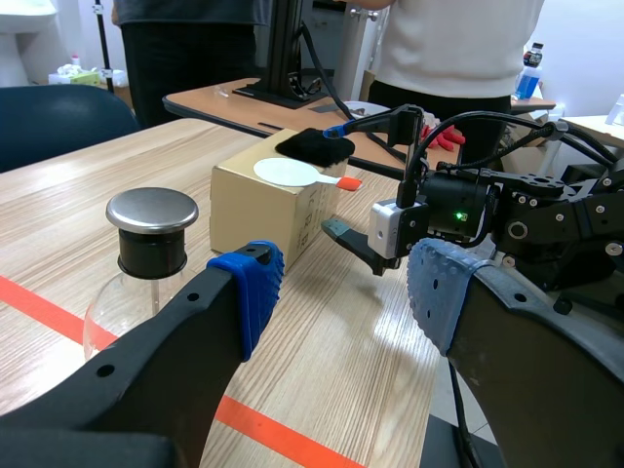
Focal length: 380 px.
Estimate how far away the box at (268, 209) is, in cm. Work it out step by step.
Actual size ≈ 12.9 cm
Edges: (231, 158), (300, 253)
Size in pixels = √((300 - 231)² + (253 - 158)²) = 117 px
Depth = focal length × actual size / size in pixels = 380 × 12.9 / 117 = 41.9 cm
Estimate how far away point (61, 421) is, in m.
0.062
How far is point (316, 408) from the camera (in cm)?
29.7
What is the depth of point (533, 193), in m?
0.319
